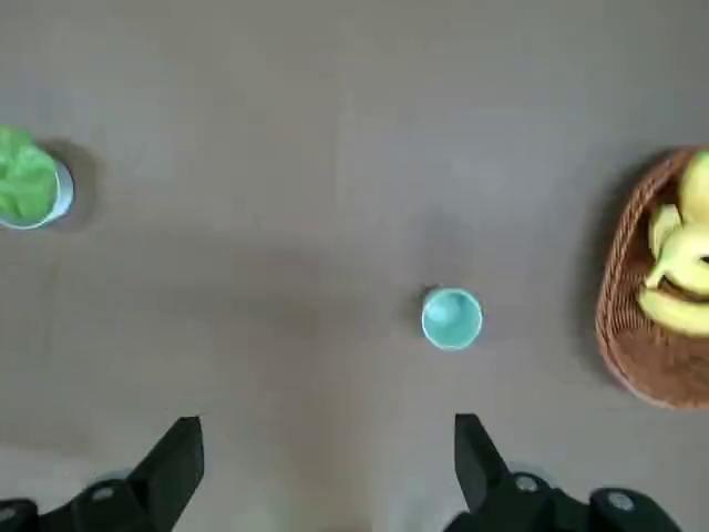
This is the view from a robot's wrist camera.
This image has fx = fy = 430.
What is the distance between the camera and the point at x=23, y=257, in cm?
around 65.5 centimetres

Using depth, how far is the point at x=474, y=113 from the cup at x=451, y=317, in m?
around 0.286 metres

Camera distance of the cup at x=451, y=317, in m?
around 0.618 metres

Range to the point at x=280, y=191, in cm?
around 61.8 centimetres

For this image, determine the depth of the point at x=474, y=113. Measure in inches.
around 23.1 inches

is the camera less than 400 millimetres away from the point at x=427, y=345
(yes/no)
no

